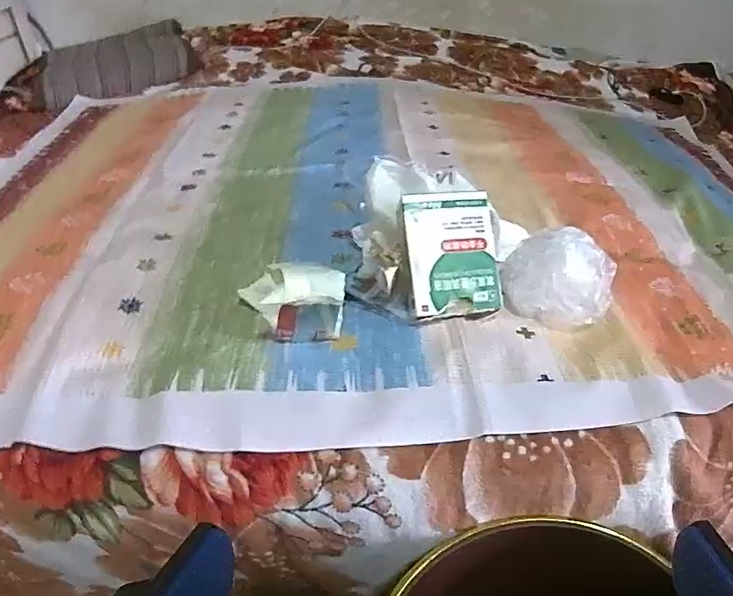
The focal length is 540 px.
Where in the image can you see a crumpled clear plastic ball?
(558, 278)

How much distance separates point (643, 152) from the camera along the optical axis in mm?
877

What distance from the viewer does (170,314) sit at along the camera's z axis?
0.435m

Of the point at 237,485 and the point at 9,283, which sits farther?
the point at 9,283

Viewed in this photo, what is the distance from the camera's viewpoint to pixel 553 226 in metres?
0.597

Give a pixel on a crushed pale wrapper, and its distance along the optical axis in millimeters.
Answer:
(296,291), 377 millimeters

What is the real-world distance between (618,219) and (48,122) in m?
1.040

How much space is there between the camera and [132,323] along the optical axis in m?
0.426

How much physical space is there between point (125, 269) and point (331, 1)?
41.27 inches

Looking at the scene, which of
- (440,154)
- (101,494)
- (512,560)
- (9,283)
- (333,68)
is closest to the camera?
(101,494)

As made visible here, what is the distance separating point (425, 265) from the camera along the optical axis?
1.359ft

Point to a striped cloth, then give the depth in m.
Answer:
(50, 291), 0.457 m

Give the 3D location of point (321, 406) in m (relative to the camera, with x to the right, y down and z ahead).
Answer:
(-0.031, 0.072, 0.358)

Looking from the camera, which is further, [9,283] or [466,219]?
[9,283]

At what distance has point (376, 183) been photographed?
1.494ft

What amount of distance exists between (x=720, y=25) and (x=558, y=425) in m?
1.471

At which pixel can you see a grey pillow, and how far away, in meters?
[116, 59], 1.071 meters

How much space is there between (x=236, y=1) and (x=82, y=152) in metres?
0.702

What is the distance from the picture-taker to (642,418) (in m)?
0.351

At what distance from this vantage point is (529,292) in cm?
42.5

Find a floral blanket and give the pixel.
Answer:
(533, 476)

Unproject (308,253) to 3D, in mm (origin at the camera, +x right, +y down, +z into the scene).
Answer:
(-56, -44, 519)
